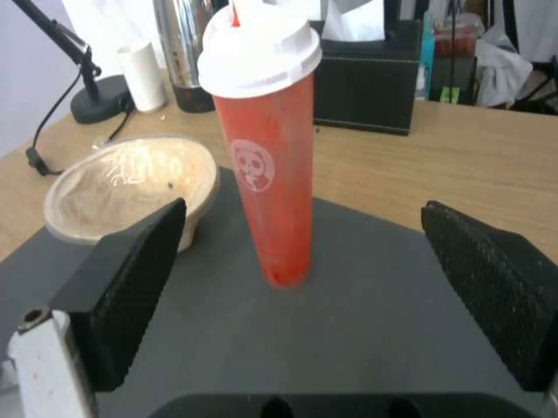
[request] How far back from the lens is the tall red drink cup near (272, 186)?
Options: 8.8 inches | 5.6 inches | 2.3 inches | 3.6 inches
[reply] 8.8 inches
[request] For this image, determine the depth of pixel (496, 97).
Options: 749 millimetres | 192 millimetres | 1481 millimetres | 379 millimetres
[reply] 1481 millimetres
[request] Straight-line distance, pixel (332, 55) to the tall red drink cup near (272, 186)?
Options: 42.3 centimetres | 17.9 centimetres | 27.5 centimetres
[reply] 27.5 centimetres
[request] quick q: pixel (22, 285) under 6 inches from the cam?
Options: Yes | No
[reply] No
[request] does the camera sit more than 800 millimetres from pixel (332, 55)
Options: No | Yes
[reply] No
